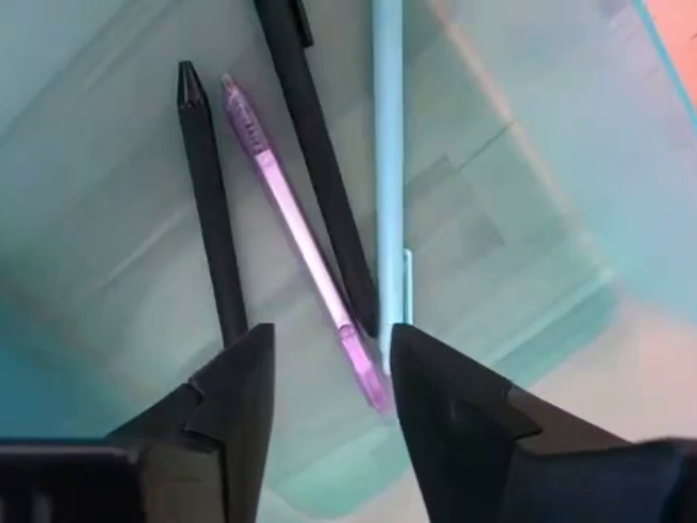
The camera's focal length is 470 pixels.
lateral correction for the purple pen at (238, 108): left
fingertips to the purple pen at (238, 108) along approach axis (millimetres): 59
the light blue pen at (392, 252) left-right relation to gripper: right
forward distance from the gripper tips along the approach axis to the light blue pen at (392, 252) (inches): 2.5
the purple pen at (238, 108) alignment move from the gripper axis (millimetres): left: 29 / up: 51
